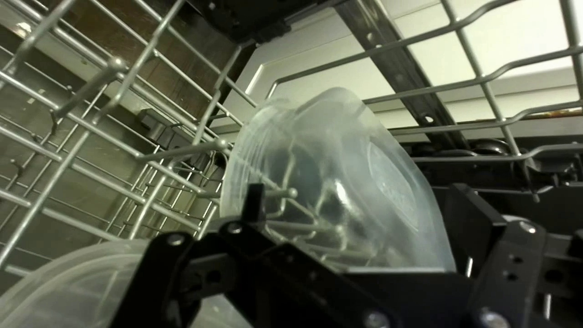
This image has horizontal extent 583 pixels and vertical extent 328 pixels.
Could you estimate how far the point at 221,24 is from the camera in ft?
0.780

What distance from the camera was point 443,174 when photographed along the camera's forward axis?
0.308 metres

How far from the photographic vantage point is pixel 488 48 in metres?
0.327

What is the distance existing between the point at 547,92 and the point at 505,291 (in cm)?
28.4

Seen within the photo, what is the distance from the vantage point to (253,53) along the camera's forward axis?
680 millimetres

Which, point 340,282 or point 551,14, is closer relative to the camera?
point 340,282

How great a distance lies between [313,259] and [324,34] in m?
0.517

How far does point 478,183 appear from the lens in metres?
0.295

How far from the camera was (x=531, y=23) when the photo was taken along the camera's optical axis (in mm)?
309

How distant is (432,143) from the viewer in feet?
0.973

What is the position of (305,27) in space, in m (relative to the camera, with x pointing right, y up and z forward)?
(0.021, 0.247, 0.600)

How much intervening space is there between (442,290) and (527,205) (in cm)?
24.8

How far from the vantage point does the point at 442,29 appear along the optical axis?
0.183m

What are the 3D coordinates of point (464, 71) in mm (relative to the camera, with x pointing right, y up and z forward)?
(168, 92, 329)

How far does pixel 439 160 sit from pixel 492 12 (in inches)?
7.08

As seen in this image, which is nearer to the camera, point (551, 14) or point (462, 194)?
point (462, 194)

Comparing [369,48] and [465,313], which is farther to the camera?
[369,48]
